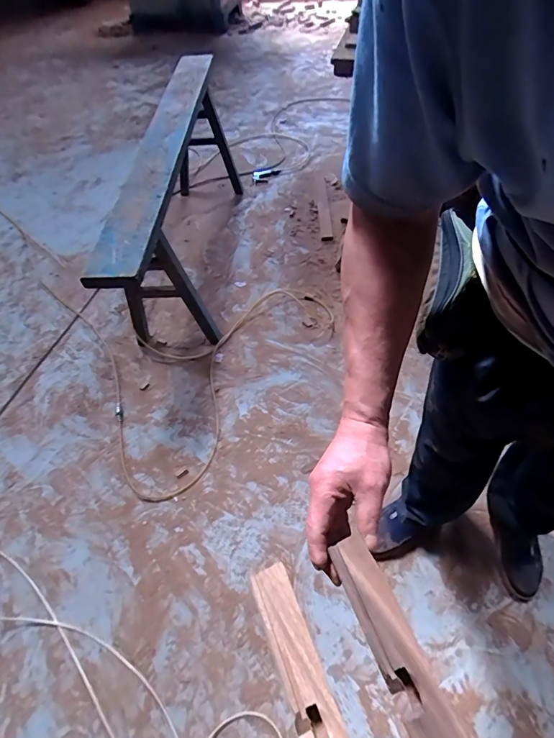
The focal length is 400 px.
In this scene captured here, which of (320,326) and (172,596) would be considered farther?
(320,326)

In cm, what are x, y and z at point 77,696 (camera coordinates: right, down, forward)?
(-44.8, 73.5, 89.7)

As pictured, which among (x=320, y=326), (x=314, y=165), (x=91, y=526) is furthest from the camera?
(x=314, y=165)

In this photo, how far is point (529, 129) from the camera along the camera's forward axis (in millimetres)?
214

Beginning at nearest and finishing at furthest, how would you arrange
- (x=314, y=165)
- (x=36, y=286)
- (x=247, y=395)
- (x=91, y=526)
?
(x=91, y=526) → (x=247, y=395) → (x=36, y=286) → (x=314, y=165)

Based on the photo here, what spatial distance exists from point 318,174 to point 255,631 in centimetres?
189.5

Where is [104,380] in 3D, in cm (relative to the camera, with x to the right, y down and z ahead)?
(-58.9, 3.8, 136.9)

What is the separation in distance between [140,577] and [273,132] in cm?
222.5

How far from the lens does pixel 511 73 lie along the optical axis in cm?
20.3

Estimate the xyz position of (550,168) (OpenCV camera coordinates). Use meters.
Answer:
(0.151, -0.111, 0.221)

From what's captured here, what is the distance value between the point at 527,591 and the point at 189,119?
170.2 centimetres

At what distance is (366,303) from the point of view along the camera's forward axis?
15.25 inches

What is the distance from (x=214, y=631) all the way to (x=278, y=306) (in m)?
1.039

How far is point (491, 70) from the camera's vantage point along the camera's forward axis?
0.210 metres

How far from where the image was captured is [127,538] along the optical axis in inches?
42.52

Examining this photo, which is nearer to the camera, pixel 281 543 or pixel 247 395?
pixel 281 543

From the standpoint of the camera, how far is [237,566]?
3.381 ft

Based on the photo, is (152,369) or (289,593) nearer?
(289,593)

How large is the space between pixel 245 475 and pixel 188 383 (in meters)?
0.382

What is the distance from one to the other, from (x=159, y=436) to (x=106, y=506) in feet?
0.793

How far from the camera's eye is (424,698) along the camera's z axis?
11.66 inches

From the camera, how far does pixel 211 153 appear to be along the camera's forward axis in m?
2.054

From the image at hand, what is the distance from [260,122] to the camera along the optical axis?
232.5cm
